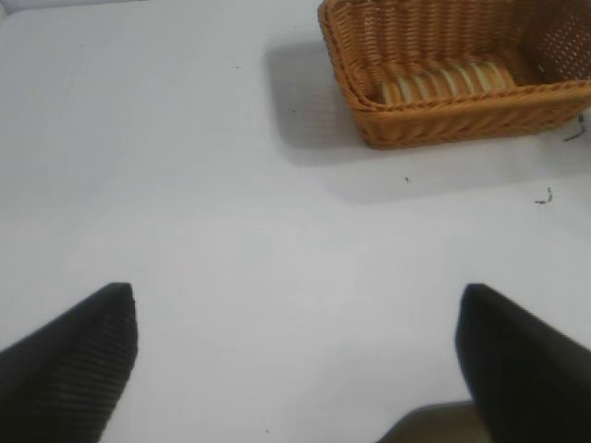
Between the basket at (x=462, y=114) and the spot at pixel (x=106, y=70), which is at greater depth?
The farther one is the spot at pixel (x=106, y=70).
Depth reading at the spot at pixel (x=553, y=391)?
3.3 in.
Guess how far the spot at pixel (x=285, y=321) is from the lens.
13.8 in, roughly.
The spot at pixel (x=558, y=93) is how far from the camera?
The depth is 15.1 in.
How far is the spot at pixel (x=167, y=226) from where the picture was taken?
Its depth is about 15.8 in.
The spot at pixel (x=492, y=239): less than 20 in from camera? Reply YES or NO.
YES.
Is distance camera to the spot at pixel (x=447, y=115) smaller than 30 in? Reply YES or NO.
YES.
